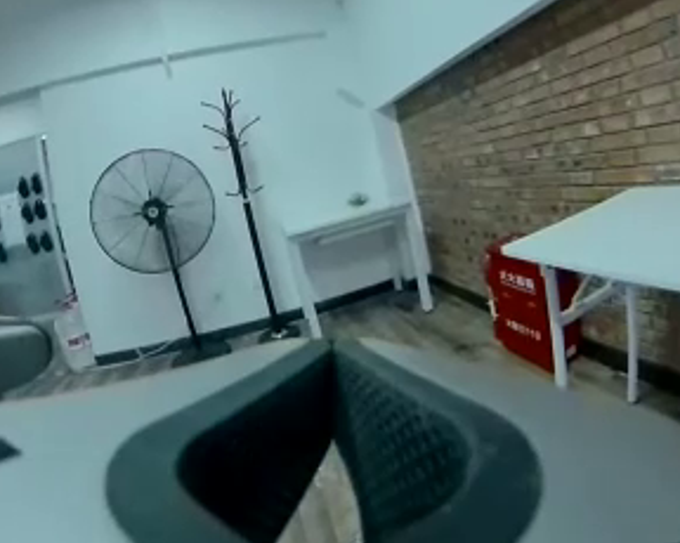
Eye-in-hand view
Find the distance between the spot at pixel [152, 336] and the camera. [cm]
Close to 240.1cm.
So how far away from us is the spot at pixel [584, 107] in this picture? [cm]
Looks like 101.3cm.
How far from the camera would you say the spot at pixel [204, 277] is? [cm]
238.7cm from the camera.
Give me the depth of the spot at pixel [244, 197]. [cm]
I'd say 223.7cm.
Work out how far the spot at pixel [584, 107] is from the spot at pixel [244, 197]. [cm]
The distance is about 193.2cm.
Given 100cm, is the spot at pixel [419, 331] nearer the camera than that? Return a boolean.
false
